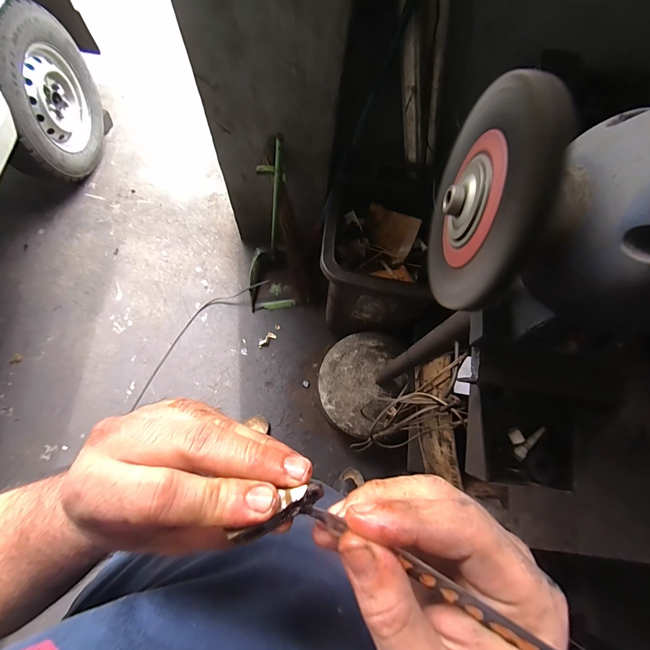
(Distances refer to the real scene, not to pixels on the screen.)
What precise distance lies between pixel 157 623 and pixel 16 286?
6.753 ft

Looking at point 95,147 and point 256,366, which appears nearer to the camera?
point 256,366

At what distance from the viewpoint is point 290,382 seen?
140.5 centimetres

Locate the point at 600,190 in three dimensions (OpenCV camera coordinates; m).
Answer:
(0.164, -0.080, 0.199)

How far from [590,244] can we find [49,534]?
365 millimetres

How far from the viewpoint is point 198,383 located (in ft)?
4.571

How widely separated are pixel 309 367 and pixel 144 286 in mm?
874

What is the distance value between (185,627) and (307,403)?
3.838 ft

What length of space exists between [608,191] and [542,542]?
0.595 meters

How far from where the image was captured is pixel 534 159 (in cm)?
16.7

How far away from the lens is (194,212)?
5.748 feet

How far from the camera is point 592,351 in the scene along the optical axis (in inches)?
12.62

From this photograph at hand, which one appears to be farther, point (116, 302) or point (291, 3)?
point (116, 302)

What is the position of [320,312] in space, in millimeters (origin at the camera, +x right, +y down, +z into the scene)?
(-21, -56, 1453)

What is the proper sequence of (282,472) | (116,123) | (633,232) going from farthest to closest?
(116,123) → (633,232) → (282,472)

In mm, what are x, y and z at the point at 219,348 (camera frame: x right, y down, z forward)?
(-463, 102, 1462)

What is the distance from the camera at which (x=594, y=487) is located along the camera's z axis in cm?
57.1

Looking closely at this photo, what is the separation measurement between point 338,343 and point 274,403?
1.242ft

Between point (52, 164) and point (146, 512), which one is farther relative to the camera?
point (52, 164)

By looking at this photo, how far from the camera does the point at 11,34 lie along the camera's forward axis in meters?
1.258

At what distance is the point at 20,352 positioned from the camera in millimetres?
1462

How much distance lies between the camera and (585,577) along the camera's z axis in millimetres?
1273

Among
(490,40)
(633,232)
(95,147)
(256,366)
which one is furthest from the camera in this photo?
(95,147)
